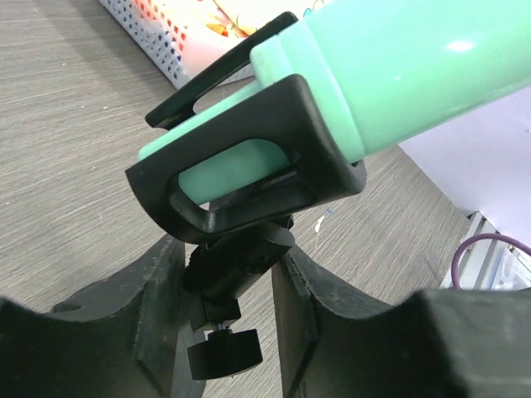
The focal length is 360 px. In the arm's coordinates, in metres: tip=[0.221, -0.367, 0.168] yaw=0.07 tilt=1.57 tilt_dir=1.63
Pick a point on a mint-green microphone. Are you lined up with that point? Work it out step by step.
Mint-green microphone: pixel (402, 58)
Where the gripper would land if it went straight down: (134, 346)
Error right in the picture ≈ -0.014 m (as if seen from straight overhead; perspective puts the point's pixel right of the landing spot)
Error up in the picture ≈ -0.022 m (as if seen from straight overhead; perspective puts the point's pixel above the landing spot)
Picture right, in the arm's axes = (cos(yaw), sin(yaw)) = (cos(0.07), sin(0.07)) = (0.998, 0.070)
Picture up, in the arm's axes = (-sin(yaw), cos(yaw)) = (-0.070, 0.998)
Move = error right * picture right + error up * picture up = -0.014 * (0.998, 0.070) + (-0.022) * (-0.070, 0.998) = (-0.012, -0.023) m
Target = tip + move = (0.221, -0.367) + (-0.012, -0.023) = (0.209, -0.390) m
Distance to move = sqrt((-0.012)^2 + (-0.023)^2) = 0.026 m
Lined up (within 0.02 m)? 0.026 >= 0.02, so no
